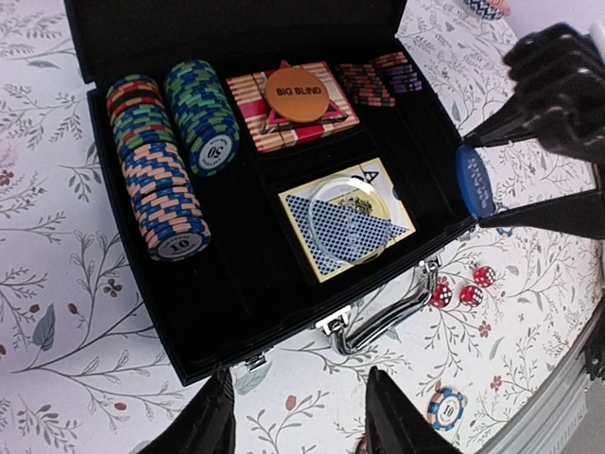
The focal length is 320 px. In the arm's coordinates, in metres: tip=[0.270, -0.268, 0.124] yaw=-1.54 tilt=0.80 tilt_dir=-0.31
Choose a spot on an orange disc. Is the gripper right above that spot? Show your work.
Orange disc: at (297, 95)
Going straight down, the gripper lands at: (253, 355)
Gap right in the picture ≈ 0.023 m
Gap up in the picture ≈ 0.172 m
Picture right, in the arm's axes = (cos(yaw), sin(yaw)) = (cos(-1.54), sin(-1.54)) = (0.031, -1.000)
Picture up, in the arm's axes = (-sin(yaw), cos(yaw)) = (1.000, 0.031)
Move = gap right * picture right + gap up * picture up = 0.023 * (0.031, -1.000) + 0.172 * (1.000, 0.031) = (0.173, -0.018) m
Target = tip + move = (0.270, -0.268) + (0.173, -0.018) = (0.443, -0.286) m
Distance to move = sqrt(0.173^2 + (-0.018)^2) = 0.174 m
Lined up (within 0.02 m)? 0.174 >= 0.02, so no
